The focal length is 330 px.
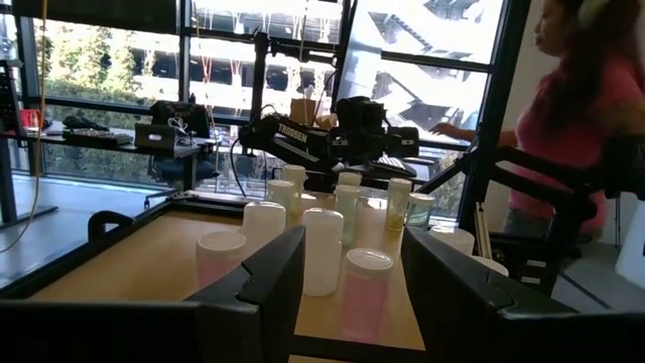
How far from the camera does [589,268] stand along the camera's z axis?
8.005 feet

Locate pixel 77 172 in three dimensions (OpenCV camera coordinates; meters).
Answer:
(-2.715, -0.129, 3.523)

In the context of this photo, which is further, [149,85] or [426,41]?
[149,85]

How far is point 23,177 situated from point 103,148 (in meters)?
2.507

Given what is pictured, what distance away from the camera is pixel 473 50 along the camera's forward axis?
9.195ft

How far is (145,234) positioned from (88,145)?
1.705m

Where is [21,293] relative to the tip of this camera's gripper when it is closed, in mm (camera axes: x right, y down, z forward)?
(-399, 121, 304)

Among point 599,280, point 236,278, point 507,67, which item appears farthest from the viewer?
point 599,280

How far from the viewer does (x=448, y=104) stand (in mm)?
2936

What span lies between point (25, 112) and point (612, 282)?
3.966 m

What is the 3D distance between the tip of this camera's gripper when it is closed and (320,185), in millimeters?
666

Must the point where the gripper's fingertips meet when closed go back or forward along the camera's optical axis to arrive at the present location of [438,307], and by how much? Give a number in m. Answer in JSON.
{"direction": "back", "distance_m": 0.032}

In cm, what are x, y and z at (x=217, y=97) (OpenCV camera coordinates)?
(-104.6, -84.3, 313.5)

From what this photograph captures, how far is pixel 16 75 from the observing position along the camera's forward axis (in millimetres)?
1815

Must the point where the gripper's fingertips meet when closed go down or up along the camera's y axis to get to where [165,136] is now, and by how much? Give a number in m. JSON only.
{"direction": "up", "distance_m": 0.305}

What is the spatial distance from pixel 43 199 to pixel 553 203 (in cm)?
393.6

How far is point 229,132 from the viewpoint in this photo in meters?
3.185

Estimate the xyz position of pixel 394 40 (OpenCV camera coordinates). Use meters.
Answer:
(0.600, -1.253, 2.829)

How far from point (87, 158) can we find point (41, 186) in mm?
509

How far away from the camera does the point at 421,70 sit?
2.879 meters

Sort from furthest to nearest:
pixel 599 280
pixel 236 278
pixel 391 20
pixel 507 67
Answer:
pixel 391 20, pixel 599 280, pixel 507 67, pixel 236 278

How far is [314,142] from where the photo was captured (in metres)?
0.785

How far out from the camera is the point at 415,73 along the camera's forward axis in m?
2.888

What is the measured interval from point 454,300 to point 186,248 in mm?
608

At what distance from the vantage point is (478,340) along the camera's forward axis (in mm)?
62

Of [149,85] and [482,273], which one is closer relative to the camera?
[482,273]

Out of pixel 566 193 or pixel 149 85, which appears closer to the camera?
pixel 566 193
